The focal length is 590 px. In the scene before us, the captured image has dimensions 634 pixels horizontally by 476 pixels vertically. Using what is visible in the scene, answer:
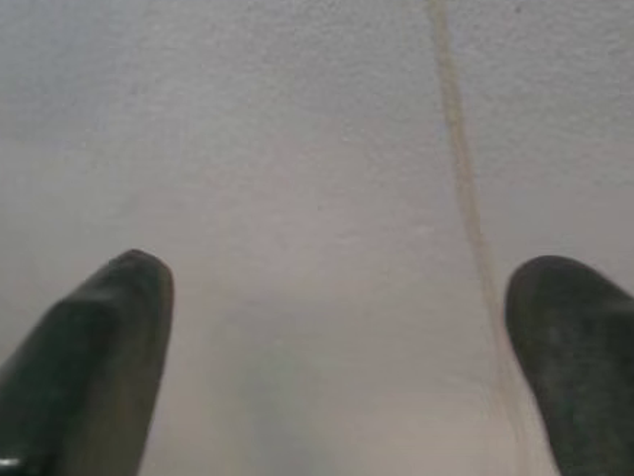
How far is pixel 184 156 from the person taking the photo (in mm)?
324

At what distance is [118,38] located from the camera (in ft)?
0.952

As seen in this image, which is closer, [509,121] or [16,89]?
[509,121]

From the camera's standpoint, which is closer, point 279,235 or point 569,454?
point 569,454

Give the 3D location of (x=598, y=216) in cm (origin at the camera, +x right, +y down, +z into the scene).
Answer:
(12.5, -0.9, 26.4)

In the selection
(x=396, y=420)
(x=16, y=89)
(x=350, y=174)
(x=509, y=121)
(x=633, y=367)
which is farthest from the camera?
(x=396, y=420)

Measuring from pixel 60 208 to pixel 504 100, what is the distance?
29.1 cm

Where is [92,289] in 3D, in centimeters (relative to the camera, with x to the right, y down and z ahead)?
(-3.2, 0.7, 8.0)

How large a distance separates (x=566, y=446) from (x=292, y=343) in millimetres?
321

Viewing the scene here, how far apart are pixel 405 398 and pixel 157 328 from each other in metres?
0.327

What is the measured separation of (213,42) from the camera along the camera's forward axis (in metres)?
0.274

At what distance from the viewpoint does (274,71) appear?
0.893ft

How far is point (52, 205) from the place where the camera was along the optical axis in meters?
0.388

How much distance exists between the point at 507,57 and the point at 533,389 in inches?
6.86

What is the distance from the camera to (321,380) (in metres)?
0.410

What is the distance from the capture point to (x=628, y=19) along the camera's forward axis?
212mm

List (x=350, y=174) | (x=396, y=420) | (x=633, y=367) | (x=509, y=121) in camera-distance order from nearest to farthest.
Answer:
(x=633, y=367) < (x=509, y=121) < (x=350, y=174) < (x=396, y=420)

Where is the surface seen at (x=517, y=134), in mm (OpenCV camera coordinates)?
(85, -44, 252)

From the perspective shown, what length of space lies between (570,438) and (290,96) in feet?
0.735

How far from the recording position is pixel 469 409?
0.372 m

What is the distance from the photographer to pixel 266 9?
25.5 centimetres

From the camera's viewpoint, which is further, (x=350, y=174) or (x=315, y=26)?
(x=350, y=174)

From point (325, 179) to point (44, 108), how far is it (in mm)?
175
